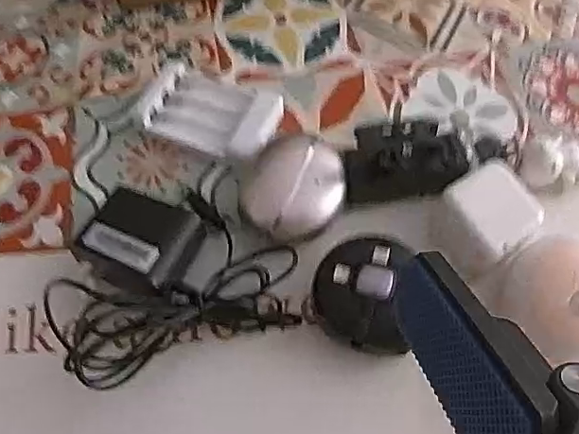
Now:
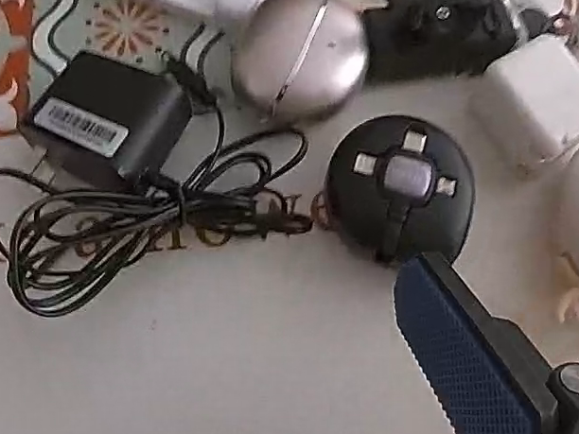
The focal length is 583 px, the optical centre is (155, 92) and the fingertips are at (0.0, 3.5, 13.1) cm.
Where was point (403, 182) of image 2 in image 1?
[371, 287]
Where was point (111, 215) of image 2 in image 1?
[145, 314]
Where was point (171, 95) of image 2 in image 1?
[192, 223]
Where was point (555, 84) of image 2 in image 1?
[499, 203]
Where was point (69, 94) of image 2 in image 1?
[111, 220]
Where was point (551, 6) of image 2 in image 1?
[504, 132]
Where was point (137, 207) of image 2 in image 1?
[165, 309]
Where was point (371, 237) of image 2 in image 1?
[347, 329]
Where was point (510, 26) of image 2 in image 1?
[464, 156]
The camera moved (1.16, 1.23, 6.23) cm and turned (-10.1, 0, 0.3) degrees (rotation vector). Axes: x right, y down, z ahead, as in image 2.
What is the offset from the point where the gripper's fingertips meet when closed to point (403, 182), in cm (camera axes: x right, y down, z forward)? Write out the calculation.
Same point in image 1: (371, 287)
Lens distortion: too large to triangulate
Estimated depth ≈ 18.2 cm
Right of the camera ≈ 8.4 cm
Down from the camera ≈ 3.0 cm
From the fingertips = (right, down, depth) - fingertips = (8.4, 3.0, 18.2) - (0.0, 3.5, 13.1) = (8.4, -0.5, 5.1) cm
Would the fingertips close on that exact spot? no
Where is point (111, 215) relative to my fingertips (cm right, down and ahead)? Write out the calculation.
Same point in image 1: (145, 314)
Lens distortion: small
Without the rotation = (145, 314) rotated by (10.1, 0, -0.3) degrees = (146, 203)
Parallax in x = 146 - 111 = 35 px
Pixels from centre = 146 - 155 = -9 px
Depth = (focal length × move right - pixels from centre × move ahead) / parallax = (583 × 1.16 - (-9) × 6.23) / 35 = (676.28 - (-56.07)) / 35 = 732.35 / 35 = 20.9 cm
Right of the camera = (x - centre x) × depth / focal length = (111 - 155) × 20.9 / 583 = -1.6 cm
Down from the camera = (y - centre y) × depth / focal length = (215 - 92) × 20.9 / 583 = 4.4 cm
From the fingertips = (right, down, depth) - fingertips = (-1.6, 4.4, 20.9) - (0.0, 3.5, 13.1) = (-1.6, 0.9, 7.8) cm
Would the fingertips close on that exact spot? no
